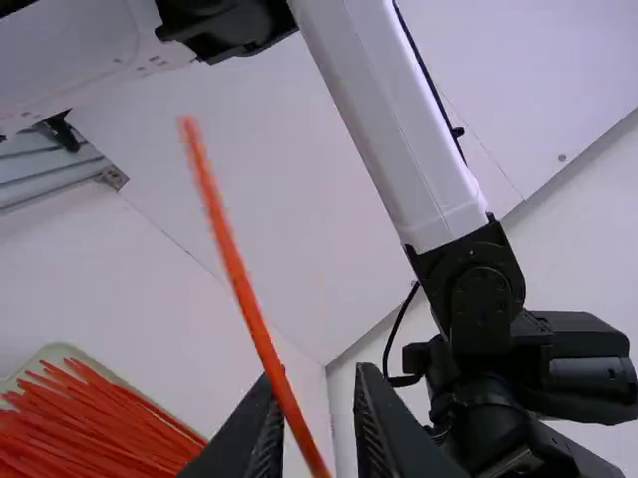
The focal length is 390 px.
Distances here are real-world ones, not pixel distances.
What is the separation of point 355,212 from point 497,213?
0.32 metres

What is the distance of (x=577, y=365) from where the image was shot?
24.7cm

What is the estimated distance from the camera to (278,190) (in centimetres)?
80.5

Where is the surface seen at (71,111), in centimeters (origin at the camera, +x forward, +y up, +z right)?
(72.5, 24.9, -46.6)

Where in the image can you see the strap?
(234, 270)

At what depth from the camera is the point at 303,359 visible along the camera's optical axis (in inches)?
35.57

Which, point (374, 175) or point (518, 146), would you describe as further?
point (518, 146)

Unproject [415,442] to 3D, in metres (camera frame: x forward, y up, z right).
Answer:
(0.059, -0.030, 0.014)

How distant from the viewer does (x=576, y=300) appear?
25.59 inches

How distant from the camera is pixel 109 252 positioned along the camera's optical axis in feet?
2.06

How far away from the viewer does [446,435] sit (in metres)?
0.23

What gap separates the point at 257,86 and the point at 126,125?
264 mm

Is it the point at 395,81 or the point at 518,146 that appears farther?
the point at 518,146

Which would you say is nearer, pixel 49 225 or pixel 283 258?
pixel 49 225

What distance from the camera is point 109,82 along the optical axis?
26.6 centimetres

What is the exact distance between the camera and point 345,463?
2.362ft

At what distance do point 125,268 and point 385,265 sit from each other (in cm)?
52.5

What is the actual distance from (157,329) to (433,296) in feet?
1.55
